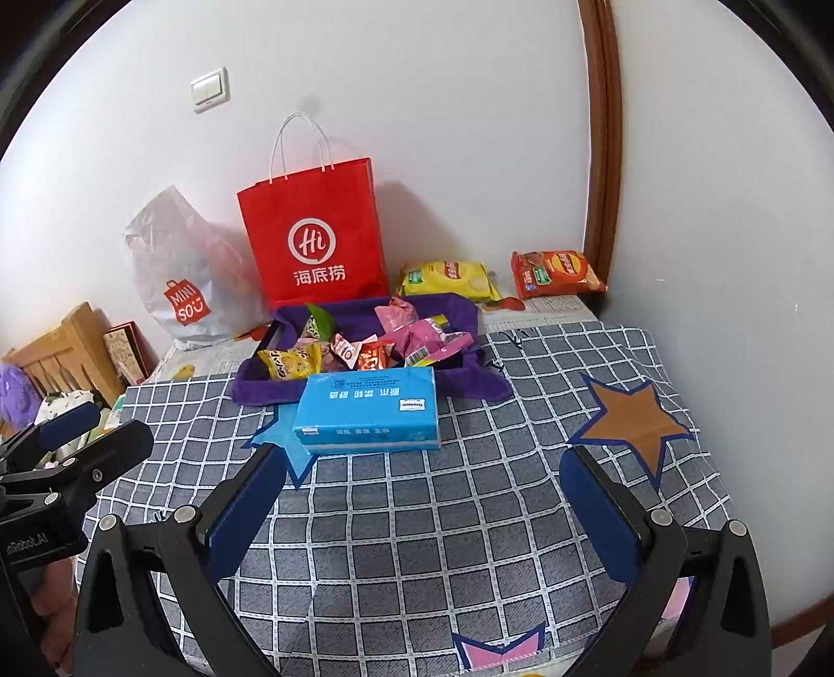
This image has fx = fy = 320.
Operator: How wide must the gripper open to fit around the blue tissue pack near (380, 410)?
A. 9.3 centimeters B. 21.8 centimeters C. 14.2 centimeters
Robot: A
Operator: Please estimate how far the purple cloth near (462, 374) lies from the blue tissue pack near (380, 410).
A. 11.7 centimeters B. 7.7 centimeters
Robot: A
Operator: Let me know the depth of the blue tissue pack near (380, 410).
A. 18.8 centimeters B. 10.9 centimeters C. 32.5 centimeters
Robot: C
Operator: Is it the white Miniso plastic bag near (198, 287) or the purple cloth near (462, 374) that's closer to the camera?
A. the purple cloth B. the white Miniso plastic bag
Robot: A
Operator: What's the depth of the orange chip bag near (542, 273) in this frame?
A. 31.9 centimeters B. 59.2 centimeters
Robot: B
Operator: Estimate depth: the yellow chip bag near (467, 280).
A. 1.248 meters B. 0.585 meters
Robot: B
